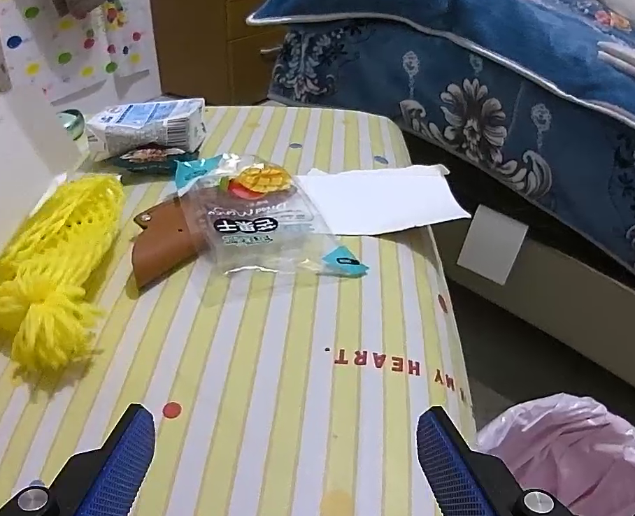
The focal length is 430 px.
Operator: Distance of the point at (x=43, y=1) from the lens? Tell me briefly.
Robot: It's 104.4 centimeters away.
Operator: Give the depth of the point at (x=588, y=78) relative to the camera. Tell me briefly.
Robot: About 38.1 centimeters.
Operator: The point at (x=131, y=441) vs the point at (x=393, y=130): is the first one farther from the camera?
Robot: no
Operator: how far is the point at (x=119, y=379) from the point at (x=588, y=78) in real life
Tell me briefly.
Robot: Approximately 51.8 centimeters.
